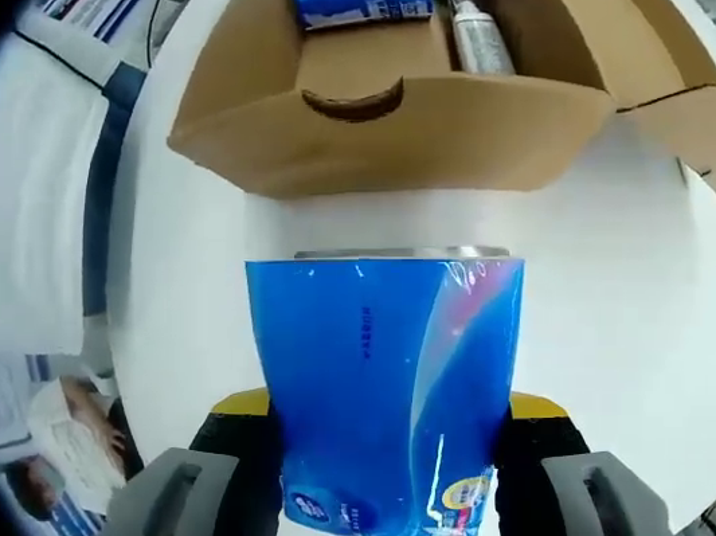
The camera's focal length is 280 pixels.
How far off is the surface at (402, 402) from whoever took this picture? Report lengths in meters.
0.072 m
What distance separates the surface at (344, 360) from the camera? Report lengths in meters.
0.075 m
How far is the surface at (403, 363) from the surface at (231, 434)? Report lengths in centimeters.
5.7 cm
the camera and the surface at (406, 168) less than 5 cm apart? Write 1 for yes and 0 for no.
0
